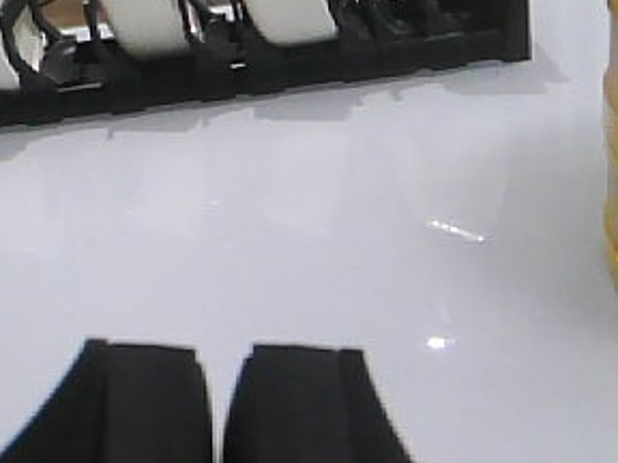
the spot at pixel <303, 50> camera depth: 688 mm
the spot at pixel <303, 50> ↔ the spot at pixel <48, 65> distance: 178 mm
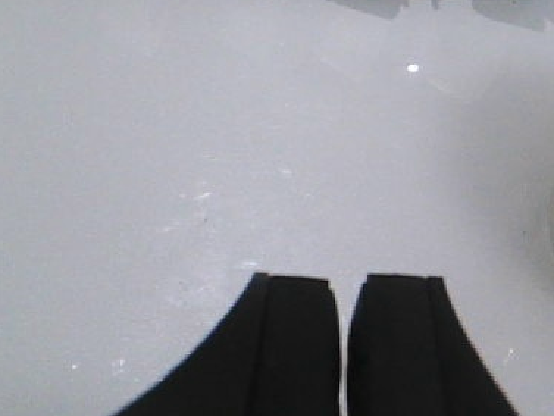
the spot at pixel <313, 96> camera depth: 488 mm
the spot at pixel <206, 244> ↔ the spot at pixel <203, 11> distance: 230 mm
